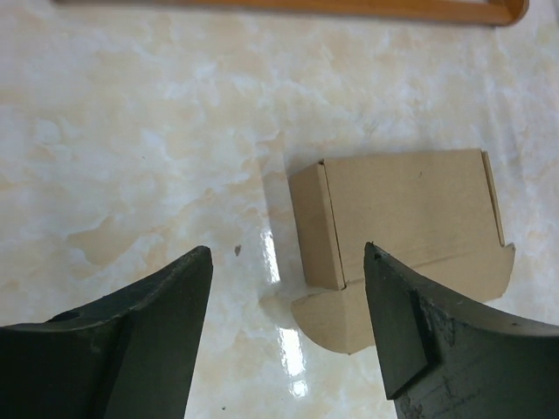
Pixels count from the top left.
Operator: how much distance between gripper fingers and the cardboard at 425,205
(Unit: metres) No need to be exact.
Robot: 0.17
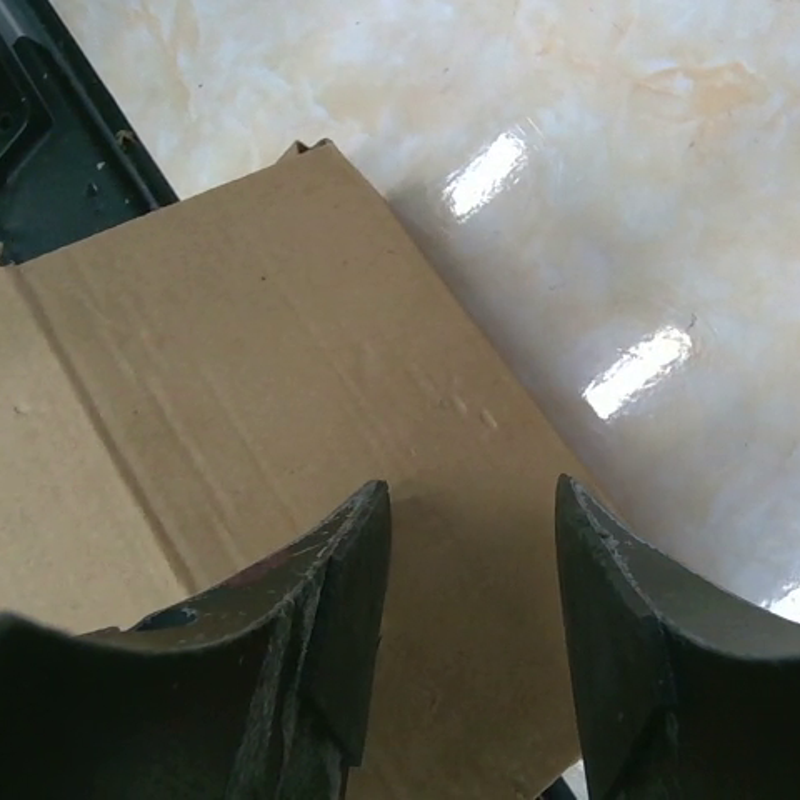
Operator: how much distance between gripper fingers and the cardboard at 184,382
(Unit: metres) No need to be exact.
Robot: 0.07
